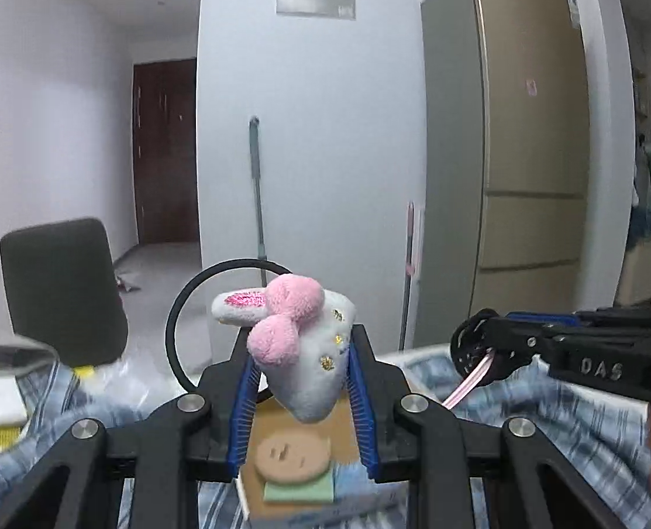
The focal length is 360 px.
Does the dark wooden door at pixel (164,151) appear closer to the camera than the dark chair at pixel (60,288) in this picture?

no

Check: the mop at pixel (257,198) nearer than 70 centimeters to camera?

no

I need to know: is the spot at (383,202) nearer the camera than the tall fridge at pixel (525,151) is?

no

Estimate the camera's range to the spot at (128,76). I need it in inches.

Maybe 125.9 inches.

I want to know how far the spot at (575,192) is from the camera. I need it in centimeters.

It's about 108.5 centimeters away.

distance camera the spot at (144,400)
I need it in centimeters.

Estimated at 38.3 centimeters.

